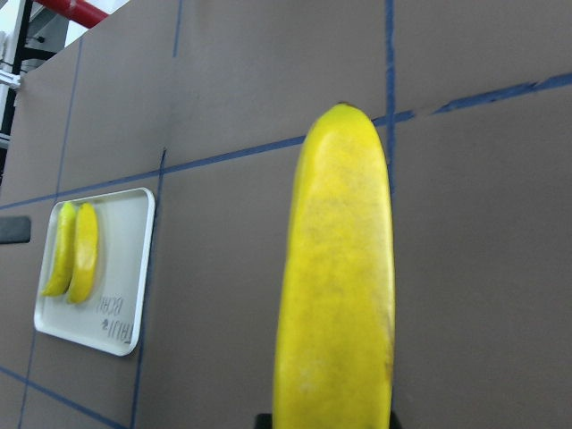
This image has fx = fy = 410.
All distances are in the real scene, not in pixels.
> Work out how far the spot at pixel <133, 336> is from the spot at pixel <368, 410>.
Around 591 mm
> the depth at the spot at pixel <368, 410>?
Around 115 mm
> Say how far the spot at pixel <152, 330> is from the spot at pixel <155, 374>.
Around 63 mm
> how far away is the spot at pixel <133, 336> from the camera in this shot
Around 630 mm
> Which one is less deep in the scene, the spot at pixel <254, 178> or the spot at pixel <366, 289>?
The spot at pixel <366, 289>
> I'd like the distance from the camera to the spot at pixel <417, 344>.
Around 366 mm
> What's the distance to the spot at pixel <152, 330> from the camera position?
Around 615 mm
